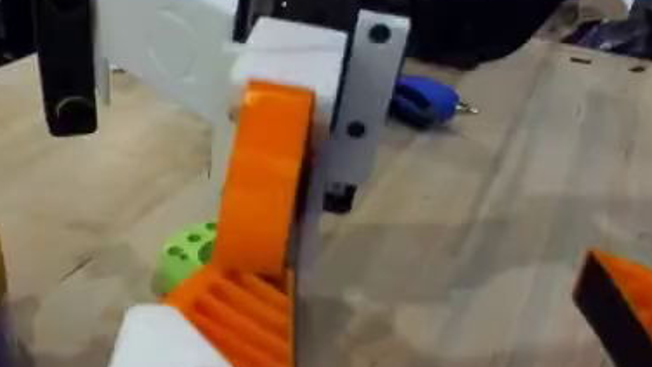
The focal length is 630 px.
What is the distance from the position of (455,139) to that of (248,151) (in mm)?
496

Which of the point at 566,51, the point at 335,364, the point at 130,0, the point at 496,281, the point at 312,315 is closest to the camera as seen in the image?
the point at 130,0

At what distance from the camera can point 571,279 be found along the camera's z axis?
1.532ft

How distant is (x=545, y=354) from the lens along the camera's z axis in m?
0.40

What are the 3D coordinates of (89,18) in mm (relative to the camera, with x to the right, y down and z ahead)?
(-115, -80, 309)

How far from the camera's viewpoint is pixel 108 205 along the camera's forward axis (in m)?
0.49

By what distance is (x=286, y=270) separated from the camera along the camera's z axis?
0.574 feet

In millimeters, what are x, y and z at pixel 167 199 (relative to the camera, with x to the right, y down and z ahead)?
(-129, 13, 507)

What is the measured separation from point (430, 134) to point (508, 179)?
0.329 ft

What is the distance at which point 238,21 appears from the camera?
24.5 cm

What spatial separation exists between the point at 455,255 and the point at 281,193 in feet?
1.09

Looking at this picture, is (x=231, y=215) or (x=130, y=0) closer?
(x=231, y=215)

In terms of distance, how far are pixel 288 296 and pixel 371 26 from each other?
0.361 feet

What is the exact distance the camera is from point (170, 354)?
13.9 cm

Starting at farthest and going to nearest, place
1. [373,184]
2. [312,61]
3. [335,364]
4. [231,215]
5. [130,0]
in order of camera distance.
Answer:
1. [373,184]
2. [335,364]
3. [130,0]
4. [312,61]
5. [231,215]

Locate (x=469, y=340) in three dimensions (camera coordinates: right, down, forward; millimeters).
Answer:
(91, 101, 403)

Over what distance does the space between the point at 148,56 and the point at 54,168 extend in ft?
0.94

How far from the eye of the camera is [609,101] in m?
0.76

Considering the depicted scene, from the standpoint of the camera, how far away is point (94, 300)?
0.40 m

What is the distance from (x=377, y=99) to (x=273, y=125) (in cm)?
7.6

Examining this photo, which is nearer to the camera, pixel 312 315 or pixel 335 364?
pixel 335 364

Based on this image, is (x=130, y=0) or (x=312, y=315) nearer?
(x=130, y=0)

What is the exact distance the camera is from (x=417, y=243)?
0.49m
